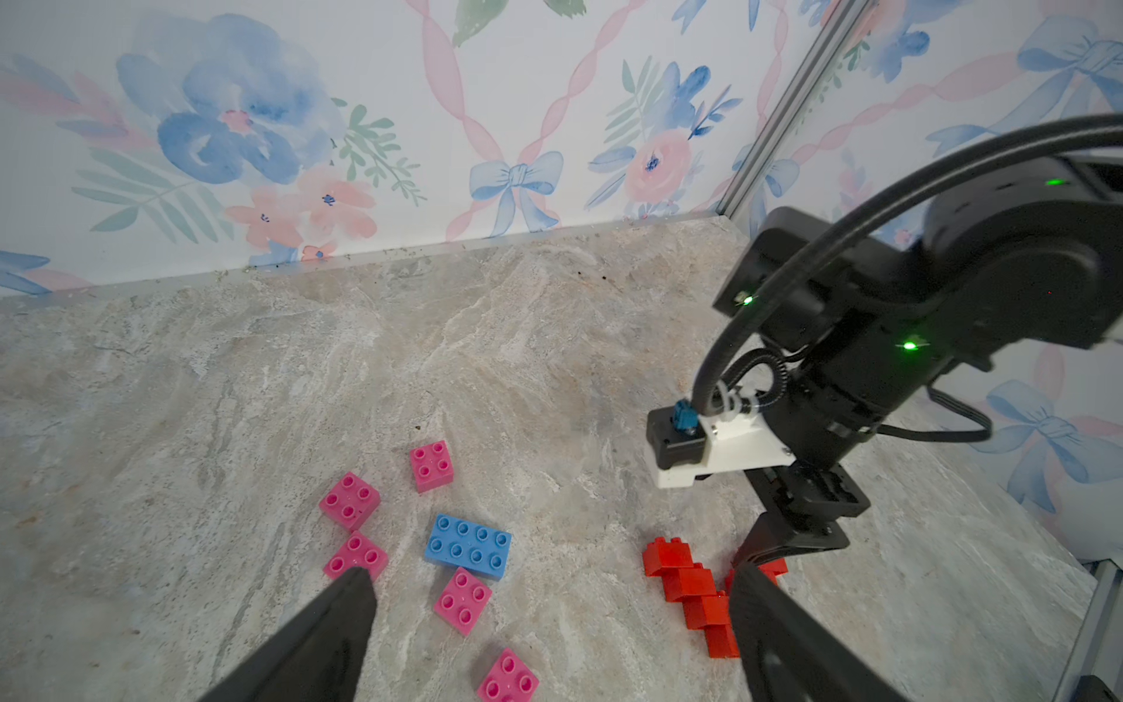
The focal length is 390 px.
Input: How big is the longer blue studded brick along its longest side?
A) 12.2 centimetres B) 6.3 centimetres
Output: B
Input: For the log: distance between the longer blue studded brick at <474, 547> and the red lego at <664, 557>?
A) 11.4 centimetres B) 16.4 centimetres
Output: B
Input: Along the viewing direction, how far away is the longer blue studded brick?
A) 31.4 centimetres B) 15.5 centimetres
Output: A
